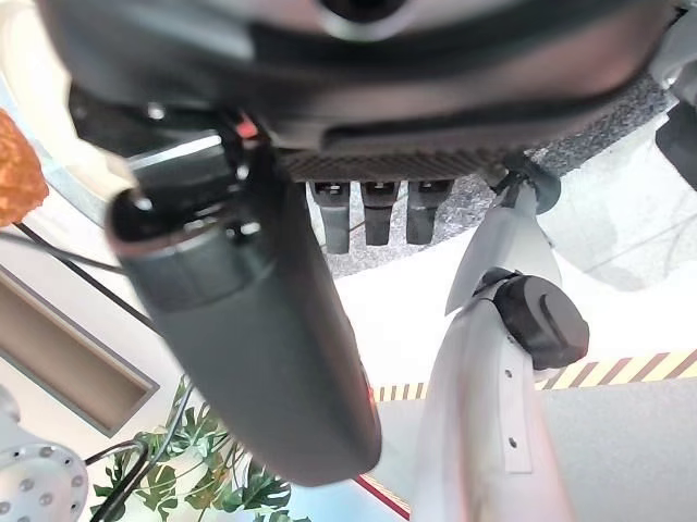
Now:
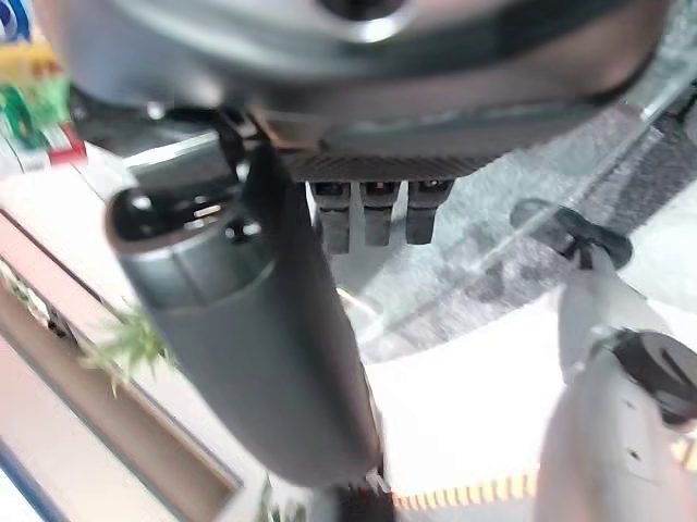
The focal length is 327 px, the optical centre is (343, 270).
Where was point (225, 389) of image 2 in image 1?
on the gripper
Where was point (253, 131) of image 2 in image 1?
on the gripper
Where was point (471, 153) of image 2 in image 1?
on the gripper
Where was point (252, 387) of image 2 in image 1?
on the gripper
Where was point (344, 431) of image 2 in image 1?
on the gripper
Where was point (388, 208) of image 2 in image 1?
on the gripper
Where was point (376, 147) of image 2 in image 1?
on the gripper
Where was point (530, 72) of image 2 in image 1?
on the gripper
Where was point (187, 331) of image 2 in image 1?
on the gripper
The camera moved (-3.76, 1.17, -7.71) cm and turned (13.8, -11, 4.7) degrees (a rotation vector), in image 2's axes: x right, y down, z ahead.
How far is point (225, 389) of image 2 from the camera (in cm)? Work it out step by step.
In image 1: it moves with the camera, so can't triangulate
Estimated depth ≈ 7.4 cm
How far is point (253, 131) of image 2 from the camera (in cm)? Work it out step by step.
In image 1: it moves with the camera, so can't triangulate
Estimated depth ≈ 6.1 cm
